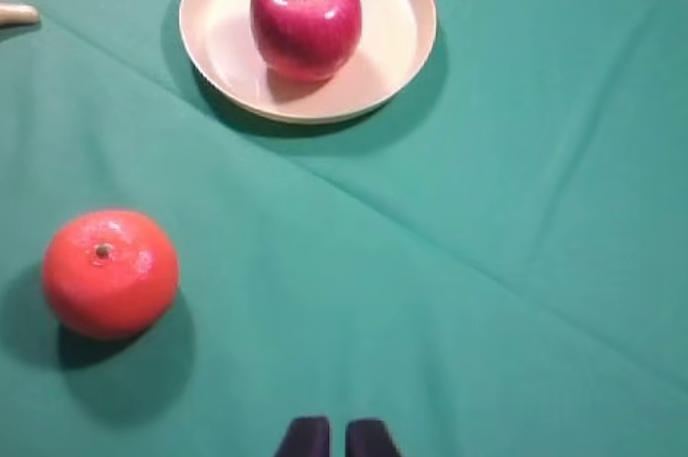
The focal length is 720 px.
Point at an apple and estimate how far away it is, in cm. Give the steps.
Location: (306, 15)
Edges: (251, 18), (360, 18)
Apparent span = 360 - 251 = 109 px
Actual span ≈ 7.1 cm
Depth = focal length * actual span / apparent span = 720 * 7.1 / 109 = 46.9 cm
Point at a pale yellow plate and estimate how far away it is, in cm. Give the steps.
Location: (400, 12)
Edges: (180, 27), (436, 27)
Apparent span = 436 - 180 = 256 px
Actual span ≈ 18.4 cm
Depth = focal length * actual span / apparent span = 720 * 18.4 / 256 = 51.7 cm
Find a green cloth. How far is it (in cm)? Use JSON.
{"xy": [532, 267], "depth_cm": 46.3}
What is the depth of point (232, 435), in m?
0.411
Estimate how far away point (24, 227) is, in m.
0.462
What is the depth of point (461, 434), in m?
0.416
